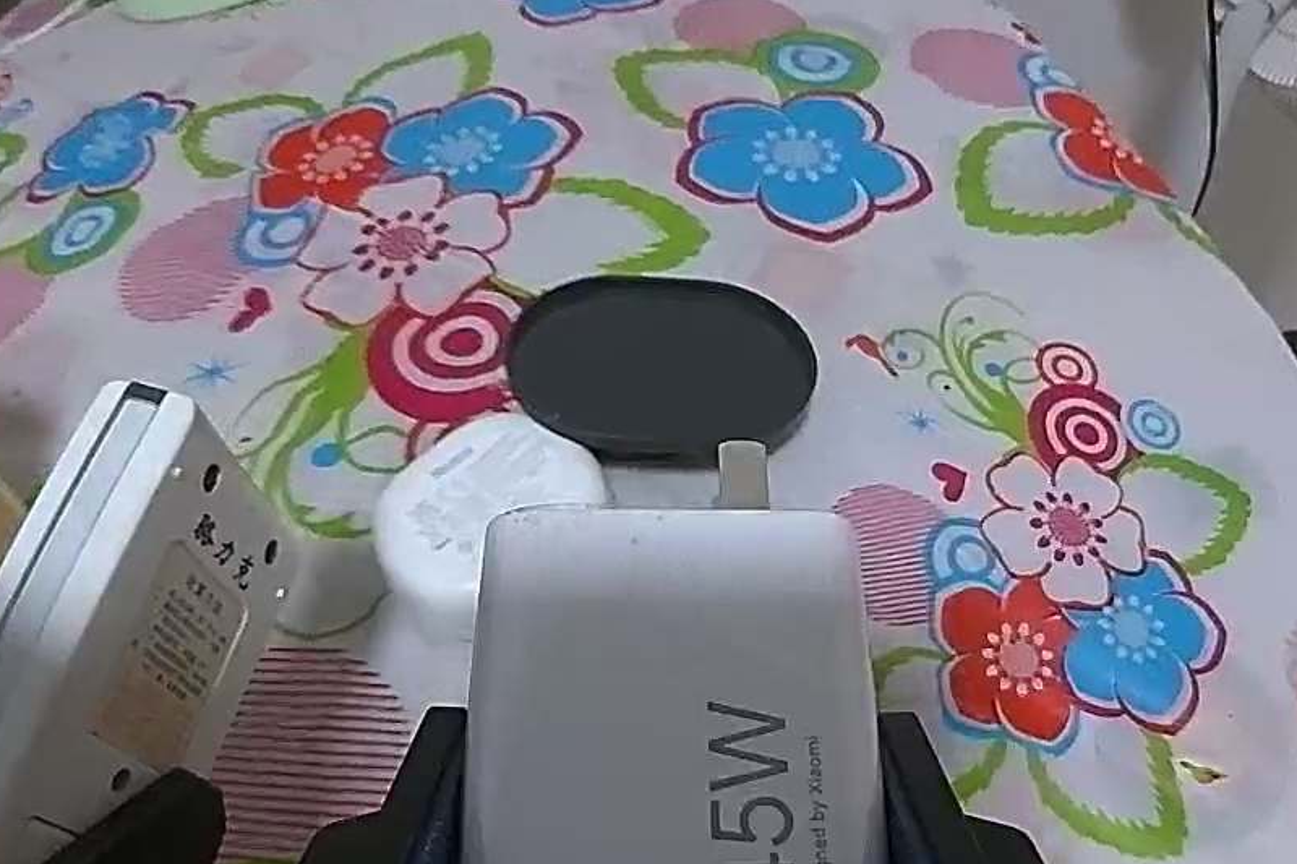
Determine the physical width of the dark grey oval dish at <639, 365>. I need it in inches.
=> 2.9 inches
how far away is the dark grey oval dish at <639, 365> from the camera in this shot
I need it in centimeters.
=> 24.0 centimeters
